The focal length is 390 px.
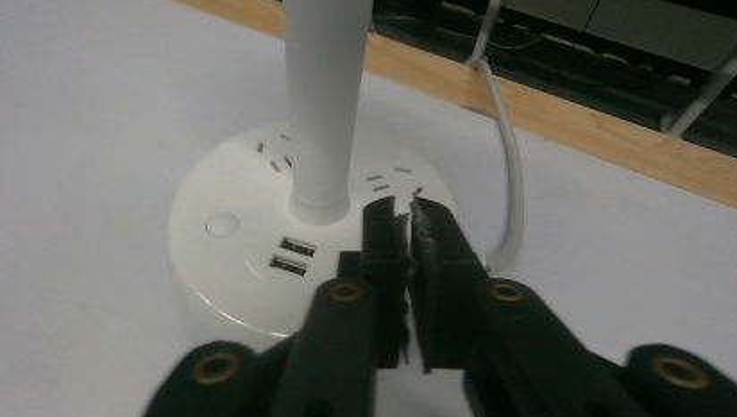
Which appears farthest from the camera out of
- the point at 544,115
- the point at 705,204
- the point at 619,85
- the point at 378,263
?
the point at 619,85

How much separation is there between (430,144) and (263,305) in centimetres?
15.3

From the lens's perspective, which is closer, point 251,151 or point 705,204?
point 251,151

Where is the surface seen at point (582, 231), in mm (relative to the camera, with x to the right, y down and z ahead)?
(115, 13, 210)

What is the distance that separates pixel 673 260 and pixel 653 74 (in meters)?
2.066

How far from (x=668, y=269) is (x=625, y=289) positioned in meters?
0.032

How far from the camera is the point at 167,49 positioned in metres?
0.276

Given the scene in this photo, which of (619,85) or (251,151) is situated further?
(619,85)

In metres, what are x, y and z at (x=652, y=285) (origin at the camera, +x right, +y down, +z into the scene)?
(0.140, 0.038, 0.192)

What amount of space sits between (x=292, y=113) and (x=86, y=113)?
0.173 metres

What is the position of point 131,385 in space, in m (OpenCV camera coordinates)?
(-0.083, 0.062, 0.133)

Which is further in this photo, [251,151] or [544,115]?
[544,115]

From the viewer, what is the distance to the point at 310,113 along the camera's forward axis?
0.117 m

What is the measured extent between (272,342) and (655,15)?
190.7 centimetres

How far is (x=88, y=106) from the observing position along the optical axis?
0.741 ft

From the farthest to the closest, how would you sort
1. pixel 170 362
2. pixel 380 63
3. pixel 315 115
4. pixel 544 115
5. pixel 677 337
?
1. pixel 380 63
2. pixel 544 115
3. pixel 677 337
4. pixel 170 362
5. pixel 315 115

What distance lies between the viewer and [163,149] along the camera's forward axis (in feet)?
0.691

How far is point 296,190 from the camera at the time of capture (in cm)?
14.7

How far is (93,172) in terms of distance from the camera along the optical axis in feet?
0.636

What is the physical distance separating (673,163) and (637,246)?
13.4 centimetres

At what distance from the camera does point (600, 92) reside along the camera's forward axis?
1.796 metres

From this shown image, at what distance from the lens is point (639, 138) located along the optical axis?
313mm

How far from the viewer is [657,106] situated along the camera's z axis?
1.771m
